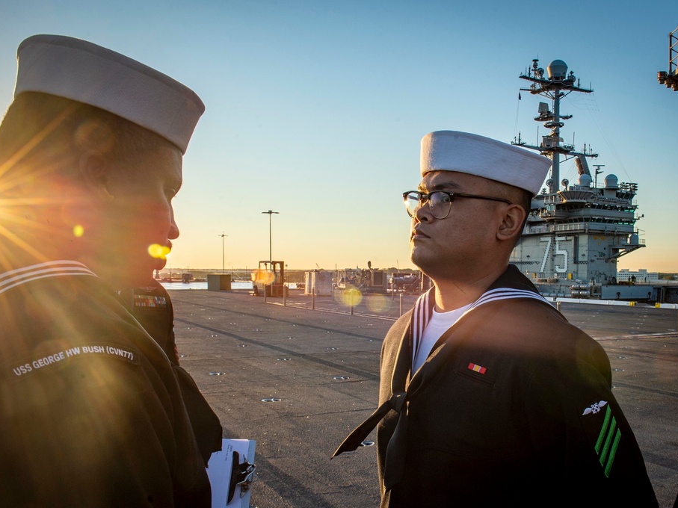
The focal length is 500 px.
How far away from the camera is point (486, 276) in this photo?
2.59 m

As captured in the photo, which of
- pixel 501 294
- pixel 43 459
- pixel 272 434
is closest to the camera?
pixel 43 459

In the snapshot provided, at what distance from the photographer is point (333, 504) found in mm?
3842

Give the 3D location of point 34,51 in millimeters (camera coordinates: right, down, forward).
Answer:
(-799, -533, 1332)

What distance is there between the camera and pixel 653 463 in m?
4.71

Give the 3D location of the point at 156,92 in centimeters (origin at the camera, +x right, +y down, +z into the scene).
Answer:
(-50, -44, 138)

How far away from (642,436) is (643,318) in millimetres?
18017

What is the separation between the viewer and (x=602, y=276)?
40353 mm

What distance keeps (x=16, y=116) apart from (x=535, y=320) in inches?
75.3

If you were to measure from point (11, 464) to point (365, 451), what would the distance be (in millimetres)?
4501

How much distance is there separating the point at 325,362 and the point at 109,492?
9.04 metres

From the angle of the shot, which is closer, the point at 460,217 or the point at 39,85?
the point at 39,85

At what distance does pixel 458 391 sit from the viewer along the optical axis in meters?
2.03

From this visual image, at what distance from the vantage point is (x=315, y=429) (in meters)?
5.62

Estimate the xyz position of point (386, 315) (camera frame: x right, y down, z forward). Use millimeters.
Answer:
(1948, 2542, 20765)

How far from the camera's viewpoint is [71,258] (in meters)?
1.24

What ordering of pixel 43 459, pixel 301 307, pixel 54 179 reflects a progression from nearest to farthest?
pixel 43 459, pixel 54 179, pixel 301 307

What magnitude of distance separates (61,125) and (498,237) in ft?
6.59

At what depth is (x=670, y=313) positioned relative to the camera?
24.1m

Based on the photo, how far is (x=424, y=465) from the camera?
207cm

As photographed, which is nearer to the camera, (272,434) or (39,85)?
(39,85)

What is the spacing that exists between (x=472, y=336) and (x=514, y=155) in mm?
1012

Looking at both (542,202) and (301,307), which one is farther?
(542,202)
